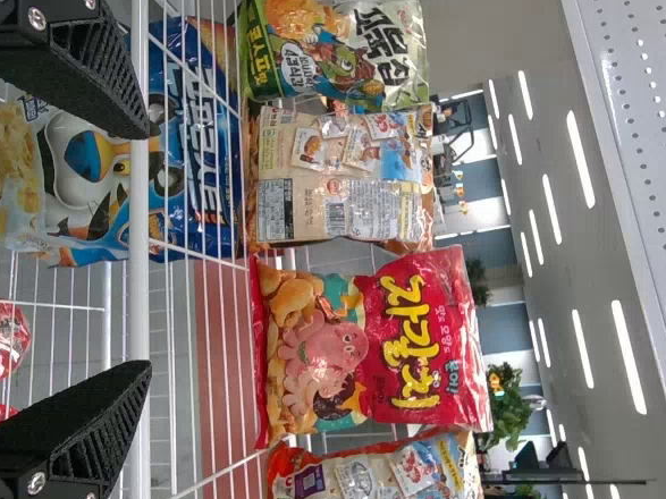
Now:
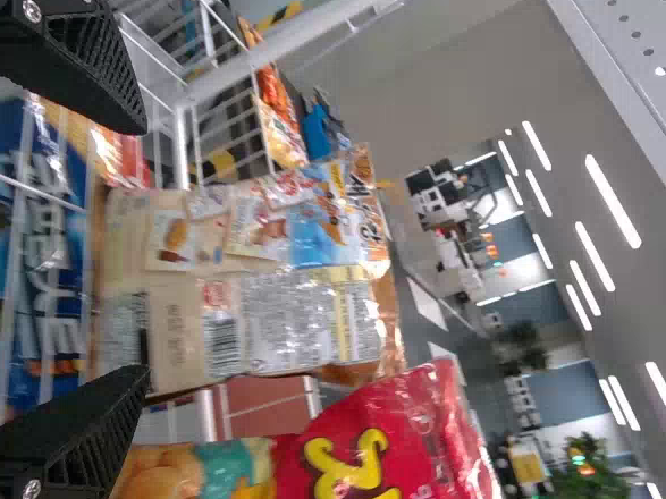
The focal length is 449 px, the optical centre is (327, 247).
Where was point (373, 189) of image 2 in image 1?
[431, 136]
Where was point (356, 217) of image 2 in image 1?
[420, 152]
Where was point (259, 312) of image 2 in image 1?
[358, 202]
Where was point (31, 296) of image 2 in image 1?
[194, 168]
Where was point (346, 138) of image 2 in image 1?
hidden
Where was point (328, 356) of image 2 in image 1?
[394, 234]
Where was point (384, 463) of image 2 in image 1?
[422, 291]
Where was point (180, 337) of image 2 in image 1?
[311, 209]
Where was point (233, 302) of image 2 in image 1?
[343, 193]
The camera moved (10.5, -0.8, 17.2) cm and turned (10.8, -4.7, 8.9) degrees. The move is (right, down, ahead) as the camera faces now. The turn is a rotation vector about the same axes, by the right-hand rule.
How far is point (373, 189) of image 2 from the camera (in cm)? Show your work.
Match in image 1: (431, 136)
Lens distortion: small
Without the rotation = (431, 136) rotated by (-10.8, 4.7, -8.9) degrees = (455, 204)
Disparity in x = 455 − 373 = 82 px
Pixels from centre = 455 − 327 = 128 px
Depth = (focal length × move right − pixels from centre × move ahead) / disparity = (449 × 10.5 − 128 × 17.2) / 82 = (4714.5 − 2201.6) / 82 = 2512.9 / 82 = 30.6 cm
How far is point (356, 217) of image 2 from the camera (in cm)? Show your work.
Match in image 1: (420, 152)
Lens distortion: small
Without the rotation = (420, 152) rotated by (-10.8, 4.7, -8.9) degrees = (447, 221)
Disparity in x = 447 − 356 = 91 px
Pixels from centre = 447 − 327 = 120 px
Depth = (focal length × move right − pixels from centre × move ahead) / disparity = (449 × 10.5 − 120 × 17.2) / 91 = (4714.5 − 2064) / 91 = 2650.5 / 91 = 29.1 cm
